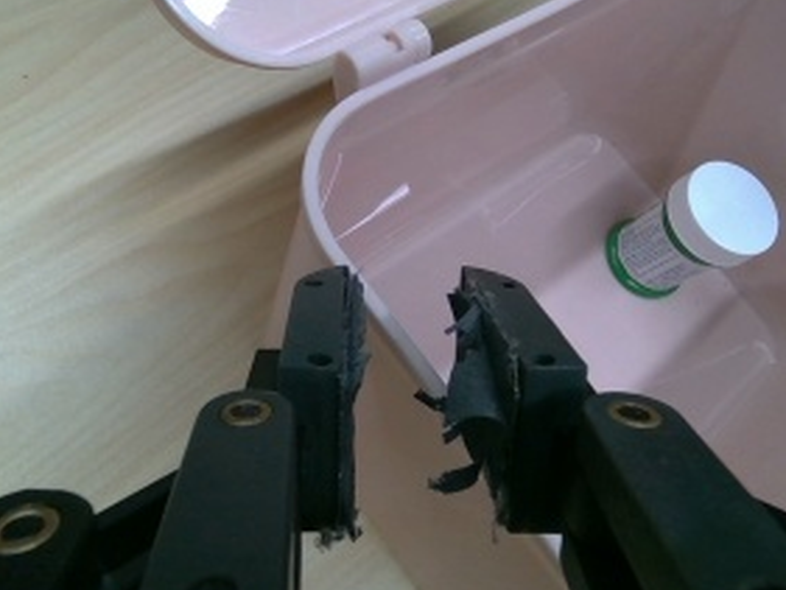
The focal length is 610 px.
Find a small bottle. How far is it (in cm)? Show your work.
Location: (711, 227)
Edge pixels: (672, 191), (707, 267)
Span in pixels = √((707 - 672)² + (267 - 191)²) = 84 px
Actual span ≈ 3.2 cm
Distance from the camera = focal length × actual span / span in pixels = 610 × 3.2 / 84 = 23.2 cm
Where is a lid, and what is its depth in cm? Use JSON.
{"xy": [275, 9], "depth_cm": 15.8}
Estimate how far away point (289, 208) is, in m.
0.250
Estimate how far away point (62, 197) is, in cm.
22.9
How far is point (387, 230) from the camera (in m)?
0.247
